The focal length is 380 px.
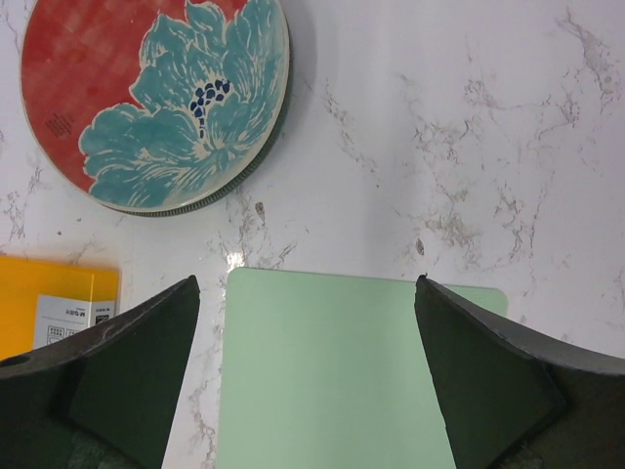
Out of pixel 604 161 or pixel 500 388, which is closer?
pixel 500 388

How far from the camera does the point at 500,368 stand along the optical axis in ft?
0.274

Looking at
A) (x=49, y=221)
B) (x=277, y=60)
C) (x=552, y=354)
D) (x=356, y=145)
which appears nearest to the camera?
(x=552, y=354)

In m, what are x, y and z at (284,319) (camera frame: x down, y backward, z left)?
(0.067, -0.306, 0.021)

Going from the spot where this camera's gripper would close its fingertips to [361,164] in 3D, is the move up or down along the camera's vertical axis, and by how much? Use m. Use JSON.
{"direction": "up", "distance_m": 0.075}

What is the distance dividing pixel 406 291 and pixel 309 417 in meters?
0.128

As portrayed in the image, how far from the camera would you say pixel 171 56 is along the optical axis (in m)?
0.295

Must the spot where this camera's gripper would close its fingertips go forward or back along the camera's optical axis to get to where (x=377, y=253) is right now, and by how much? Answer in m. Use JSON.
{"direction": "forward", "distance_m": 0.146}

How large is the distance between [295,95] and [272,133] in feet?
0.138

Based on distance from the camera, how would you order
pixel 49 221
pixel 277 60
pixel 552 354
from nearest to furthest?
pixel 552 354, pixel 277 60, pixel 49 221

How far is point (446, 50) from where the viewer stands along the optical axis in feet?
0.933

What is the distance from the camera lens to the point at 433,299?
5.05 inches

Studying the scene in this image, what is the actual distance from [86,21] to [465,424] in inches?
14.54

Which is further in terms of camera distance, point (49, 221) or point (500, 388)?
point (49, 221)

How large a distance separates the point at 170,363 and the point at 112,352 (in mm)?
37

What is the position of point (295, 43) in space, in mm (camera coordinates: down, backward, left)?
(-152, -301, 12)

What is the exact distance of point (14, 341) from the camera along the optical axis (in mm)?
339

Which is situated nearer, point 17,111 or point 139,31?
point 139,31

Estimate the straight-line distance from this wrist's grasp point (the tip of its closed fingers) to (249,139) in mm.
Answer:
158

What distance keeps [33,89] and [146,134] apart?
0.097m

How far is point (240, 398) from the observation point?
1.027 feet

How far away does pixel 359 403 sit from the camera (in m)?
0.298

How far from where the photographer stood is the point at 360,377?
298 mm

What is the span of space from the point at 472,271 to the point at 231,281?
0.188 metres

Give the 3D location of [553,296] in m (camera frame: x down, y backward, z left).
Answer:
(0.045, -0.277, -0.177)

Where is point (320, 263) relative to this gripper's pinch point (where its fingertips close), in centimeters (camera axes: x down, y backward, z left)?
(0.1, -15.2, -1.0)

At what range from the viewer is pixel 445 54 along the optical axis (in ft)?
0.934
